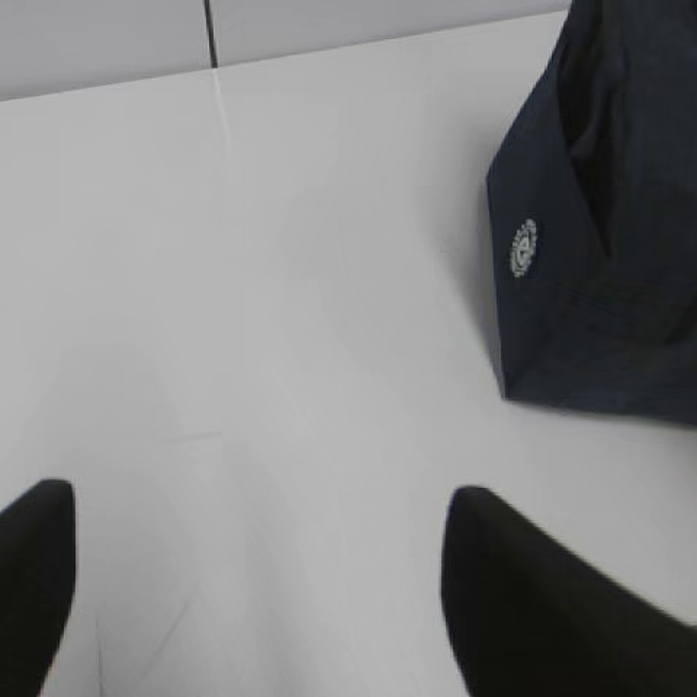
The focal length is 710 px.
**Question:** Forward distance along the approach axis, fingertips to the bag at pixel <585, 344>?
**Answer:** 202 mm

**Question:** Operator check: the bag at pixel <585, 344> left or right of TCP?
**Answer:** right

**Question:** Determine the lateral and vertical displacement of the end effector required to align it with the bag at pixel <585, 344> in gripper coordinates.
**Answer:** 150 mm to the right and 49 mm down

